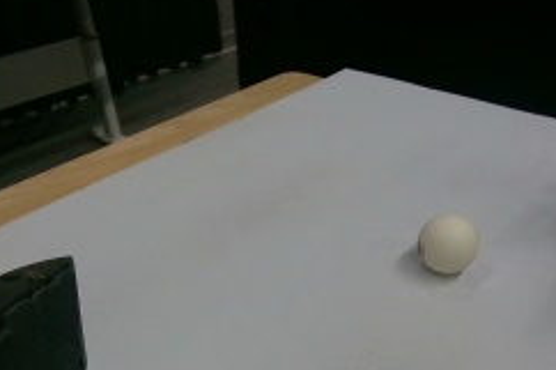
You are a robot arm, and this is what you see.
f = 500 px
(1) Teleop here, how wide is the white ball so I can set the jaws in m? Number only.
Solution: 0.038
